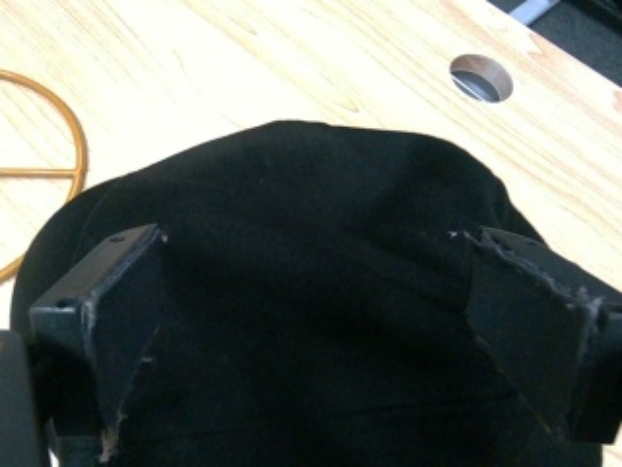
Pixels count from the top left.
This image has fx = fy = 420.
Question: Range to the spot at pixel (168, 67)? Answer in millimetres.
Answer: 288 mm

Question: Which is the closer of the two, the spot at pixel (560, 417) or the spot at pixel (152, 141)?
Answer: The spot at pixel (560, 417)

Question: what is distance of the spot at pixel (28, 137) to the camera
Answer in millimetres.
Answer: 240 mm

Question: Range to the spot at pixel (570, 176)? Answer in millimetres.
Answer: 321 mm

Question: Does the spot at pixel (107, 351) fall at a range of less than 39 mm from the camera?
Answer: No

Question: What's the depth of the spot at pixel (78, 123) in this frame? Answer in millimetres.
Answer: 253 mm

Question: So how far is the spot at pixel (152, 141) from the spot at pixel (28, 137)? Answer in millimetres.
Answer: 74 mm

